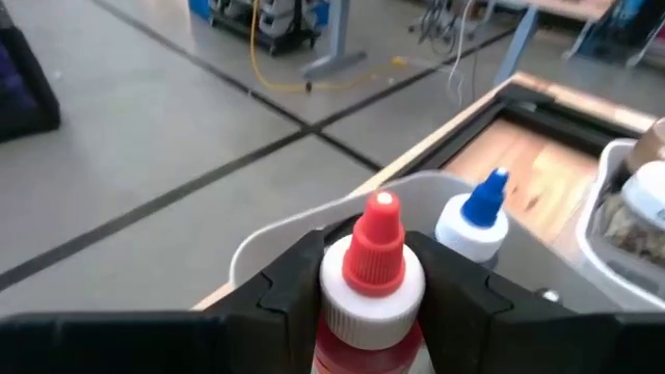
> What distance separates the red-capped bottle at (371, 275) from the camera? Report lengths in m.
0.08 metres
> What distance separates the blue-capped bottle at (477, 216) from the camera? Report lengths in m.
0.13 metres
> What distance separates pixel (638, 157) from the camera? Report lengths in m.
0.18 metres
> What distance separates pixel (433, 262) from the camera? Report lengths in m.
0.08 metres
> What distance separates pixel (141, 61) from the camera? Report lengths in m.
2.35 metres
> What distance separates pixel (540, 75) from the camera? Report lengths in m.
2.66 metres
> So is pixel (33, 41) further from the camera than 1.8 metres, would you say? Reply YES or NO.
YES
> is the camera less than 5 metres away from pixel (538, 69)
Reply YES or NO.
YES
